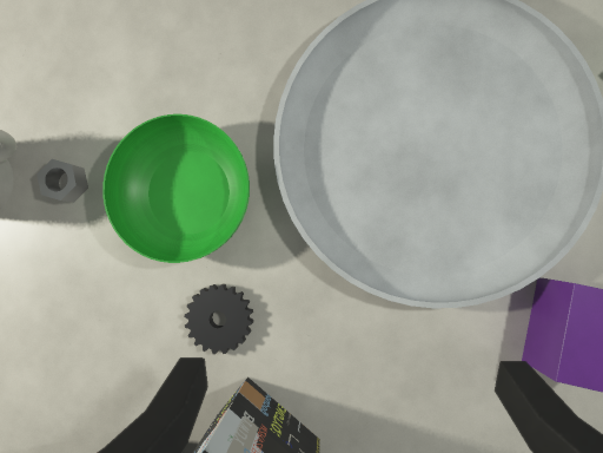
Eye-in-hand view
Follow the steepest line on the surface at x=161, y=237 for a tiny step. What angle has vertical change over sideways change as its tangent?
About 34°.

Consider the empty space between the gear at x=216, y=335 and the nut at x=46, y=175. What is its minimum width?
About 13.6 centimetres.

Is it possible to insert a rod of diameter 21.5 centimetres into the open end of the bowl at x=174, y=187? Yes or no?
No.

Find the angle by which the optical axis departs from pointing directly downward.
About 5°.

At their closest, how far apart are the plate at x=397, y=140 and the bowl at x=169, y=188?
About 2.2 centimetres.

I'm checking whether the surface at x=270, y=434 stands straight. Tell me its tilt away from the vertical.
About 0°.

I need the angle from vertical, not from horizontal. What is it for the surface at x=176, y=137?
About 50°.

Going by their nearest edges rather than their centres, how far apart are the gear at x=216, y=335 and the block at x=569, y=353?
About 22.0 centimetres.

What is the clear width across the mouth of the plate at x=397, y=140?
About 24.7 centimetres.

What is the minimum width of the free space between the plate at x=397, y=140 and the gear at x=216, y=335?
About 7.1 centimetres.

